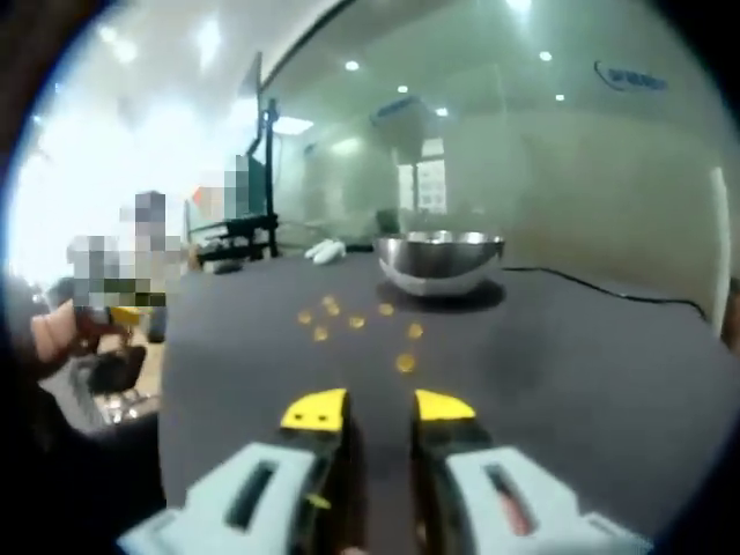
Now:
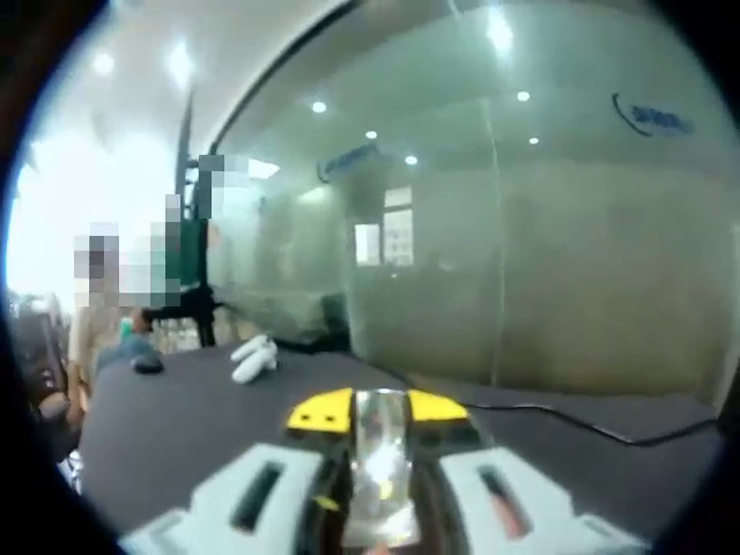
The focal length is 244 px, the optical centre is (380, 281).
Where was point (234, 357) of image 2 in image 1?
[307, 255]
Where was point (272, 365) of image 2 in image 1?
[342, 254]
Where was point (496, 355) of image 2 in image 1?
[513, 242]
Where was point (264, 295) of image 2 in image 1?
[318, 223]
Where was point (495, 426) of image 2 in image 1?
[512, 275]
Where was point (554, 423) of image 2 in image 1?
[555, 279]
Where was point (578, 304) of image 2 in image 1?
[568, 203]
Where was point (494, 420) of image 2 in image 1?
[511, 273]
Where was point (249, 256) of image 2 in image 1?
[302, 193]
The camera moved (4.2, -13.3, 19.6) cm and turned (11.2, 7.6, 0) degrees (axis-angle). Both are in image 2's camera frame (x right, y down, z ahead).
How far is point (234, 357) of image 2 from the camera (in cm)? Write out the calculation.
Match in image 1: (307, 255)
Lens distortion: too large to triangulate
Estimated depth ≈ 50.1 cm
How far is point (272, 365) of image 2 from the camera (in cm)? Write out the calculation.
Match in image 1: (342, 254)
Lens distortion: too large to triangulate
Estimated depth ≈ 49.1 cm
